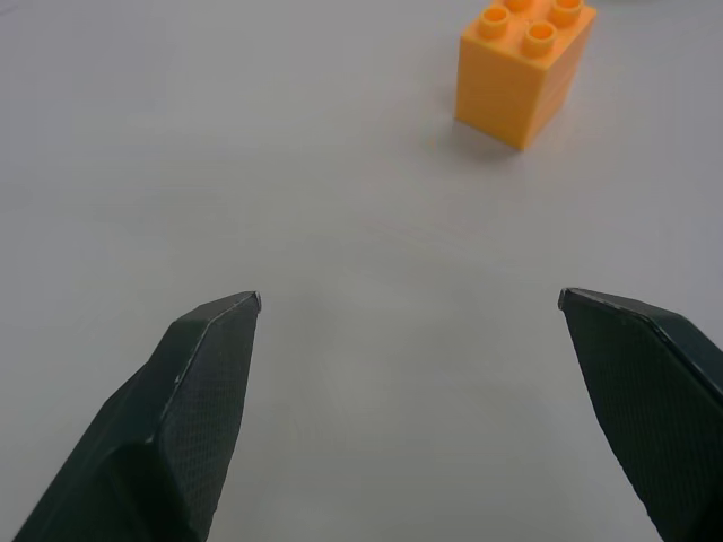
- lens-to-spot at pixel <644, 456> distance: 7.0 centimetres
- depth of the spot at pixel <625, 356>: 7.6 centimetres
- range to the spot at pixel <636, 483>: 7.3 centimetres
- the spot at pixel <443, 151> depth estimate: 17.5 centimetres
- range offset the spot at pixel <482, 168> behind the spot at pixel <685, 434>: 10.7 centimetres
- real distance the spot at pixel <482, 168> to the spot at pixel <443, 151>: 1.7 centimetres
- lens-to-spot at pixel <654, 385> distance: 6.9 centimetres
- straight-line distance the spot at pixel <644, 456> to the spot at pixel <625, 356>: 1.6 centimetres
